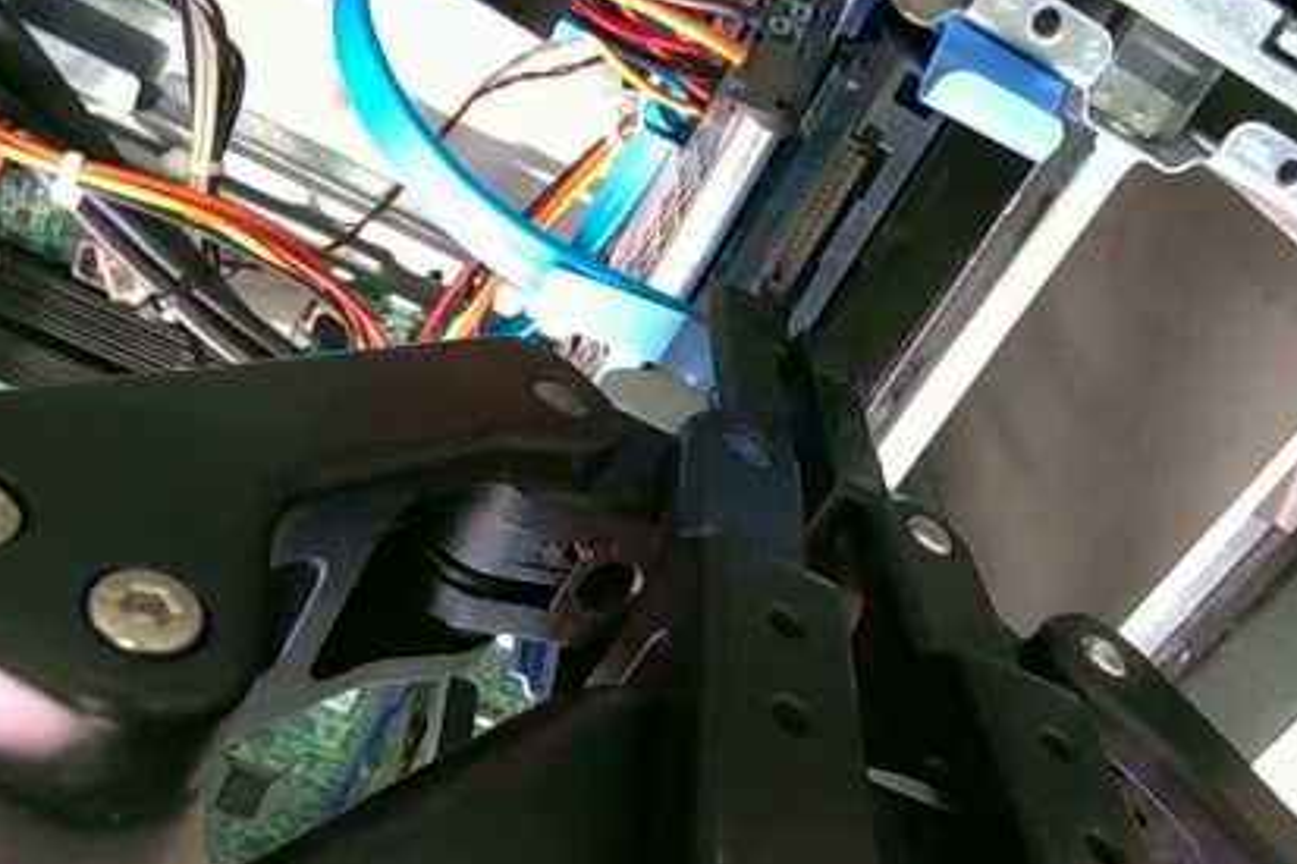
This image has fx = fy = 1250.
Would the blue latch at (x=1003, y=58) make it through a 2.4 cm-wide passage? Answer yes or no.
yes
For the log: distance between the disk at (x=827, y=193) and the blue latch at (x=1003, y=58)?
2.7 cm
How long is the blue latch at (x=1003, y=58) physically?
1.7 cm
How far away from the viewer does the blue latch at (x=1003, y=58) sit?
14.2 cm
